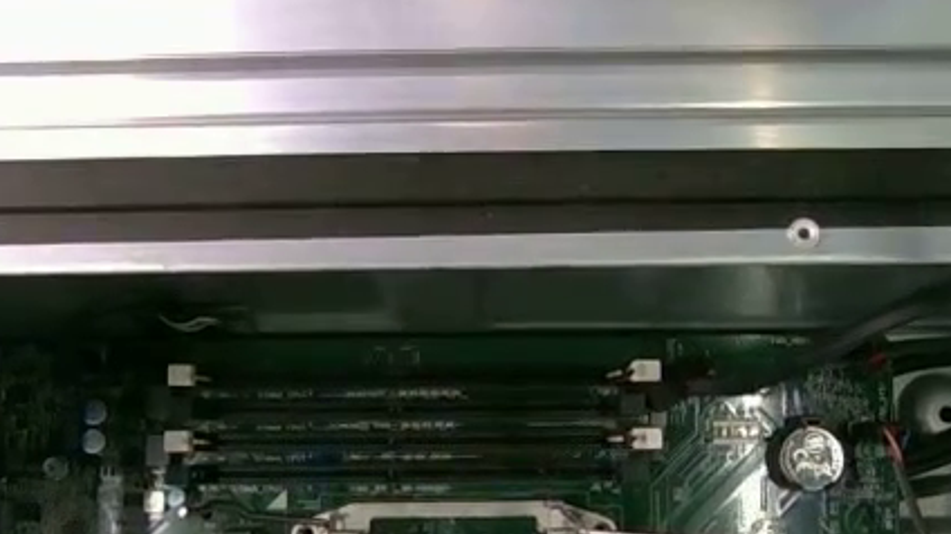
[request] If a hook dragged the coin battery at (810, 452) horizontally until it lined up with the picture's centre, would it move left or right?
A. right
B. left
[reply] B
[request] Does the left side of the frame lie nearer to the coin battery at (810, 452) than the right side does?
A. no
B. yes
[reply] A
